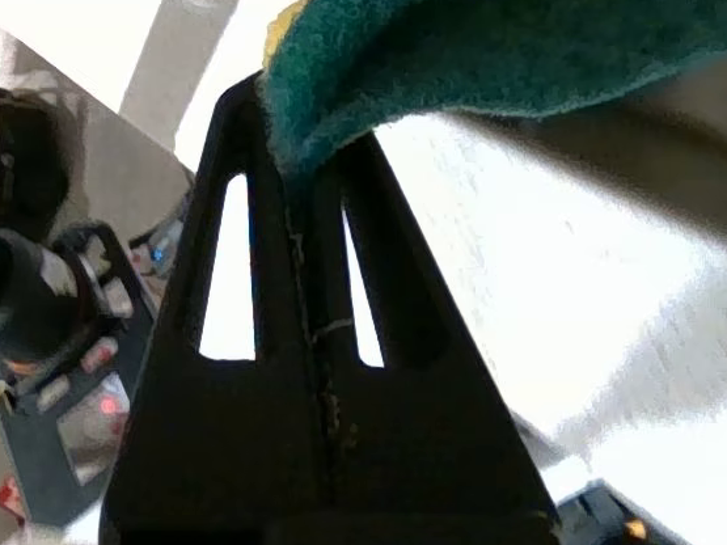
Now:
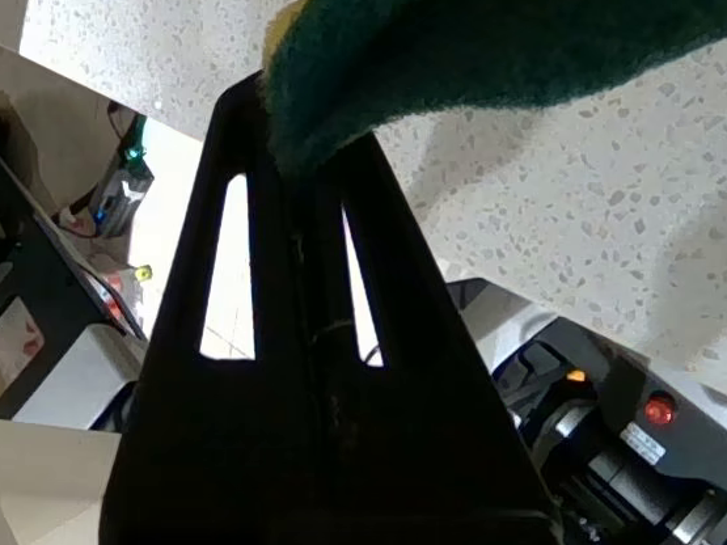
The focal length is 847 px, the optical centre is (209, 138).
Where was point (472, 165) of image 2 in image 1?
[662, 405]
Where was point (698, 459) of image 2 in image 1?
out of view
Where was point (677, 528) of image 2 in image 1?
out of view
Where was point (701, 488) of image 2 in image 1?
out of view
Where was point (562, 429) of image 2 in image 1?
out of view
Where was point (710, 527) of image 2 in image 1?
out of view
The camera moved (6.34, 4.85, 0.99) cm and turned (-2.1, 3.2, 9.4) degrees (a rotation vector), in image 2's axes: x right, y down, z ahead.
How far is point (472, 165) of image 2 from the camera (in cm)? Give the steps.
Same point in image 1: (662, 405)
Lens distortion: small
Corrected for the turn = (662, 405) rotated by (2.1, -3.2, -9.4) degrees = (632, 294)
Disparity in x = 632 - 472 = 160 px
Pixels from centre = 632 - 209 = 423 px
Depth = (focal length · move right - pixels from centre · move ahead) / disparity = (847 · 6.34 - 423 · 0.99) / 160 = (5369.98 - 418.77) / 160 = 4951.21 / 160 = 30.9 cm
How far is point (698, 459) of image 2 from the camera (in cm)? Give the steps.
Same point in image 1: out of view, so can't triangulate
Depth by eye ≈ 80.8 cm
